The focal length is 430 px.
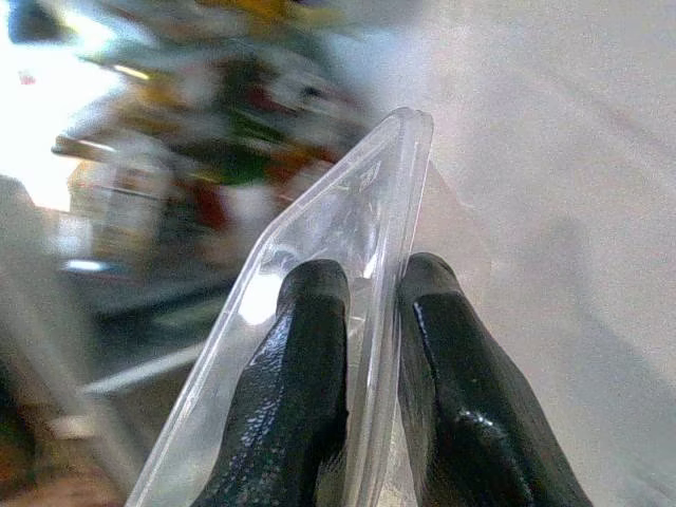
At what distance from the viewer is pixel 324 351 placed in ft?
0.209

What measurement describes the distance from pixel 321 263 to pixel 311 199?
10.2cm

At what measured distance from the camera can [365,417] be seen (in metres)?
0.079

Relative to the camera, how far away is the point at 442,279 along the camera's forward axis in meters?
0.081

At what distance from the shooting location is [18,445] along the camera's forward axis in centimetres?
81.3

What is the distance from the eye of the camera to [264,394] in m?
0.059

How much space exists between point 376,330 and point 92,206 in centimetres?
59.1

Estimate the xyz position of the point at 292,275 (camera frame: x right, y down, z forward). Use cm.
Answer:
(-0.9, 0.5, 8.5)

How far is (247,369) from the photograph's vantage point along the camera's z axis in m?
0.067

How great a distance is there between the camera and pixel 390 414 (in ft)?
0.260

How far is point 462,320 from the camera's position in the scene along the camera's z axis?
68mm

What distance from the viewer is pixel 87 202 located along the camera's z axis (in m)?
0.569

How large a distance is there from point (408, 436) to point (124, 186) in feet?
1.921

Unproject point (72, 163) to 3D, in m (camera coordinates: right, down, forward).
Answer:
(-0.353, -0.114, 0.568)

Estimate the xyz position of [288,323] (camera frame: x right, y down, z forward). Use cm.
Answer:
(-0.8, 1.2, 6.8)
